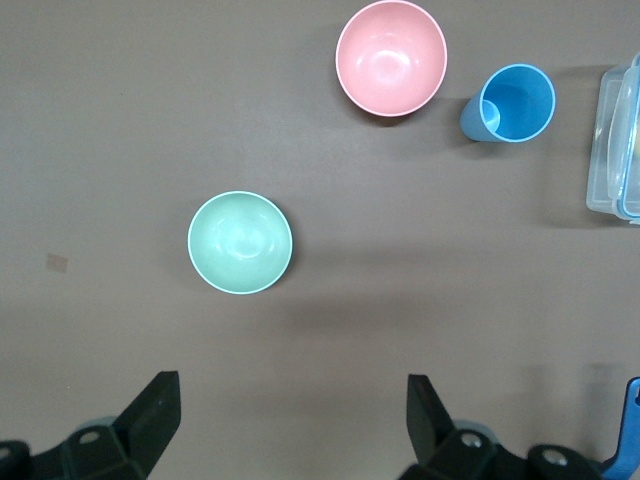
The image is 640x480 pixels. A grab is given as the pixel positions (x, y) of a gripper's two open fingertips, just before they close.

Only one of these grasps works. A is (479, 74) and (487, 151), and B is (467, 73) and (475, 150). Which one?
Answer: A

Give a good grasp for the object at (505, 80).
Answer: [[492, 69], [496, 148]]

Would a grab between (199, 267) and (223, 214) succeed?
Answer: No

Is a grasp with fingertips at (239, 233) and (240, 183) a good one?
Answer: Yes

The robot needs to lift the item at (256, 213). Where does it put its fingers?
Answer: [[181, 242], [241, 240]]

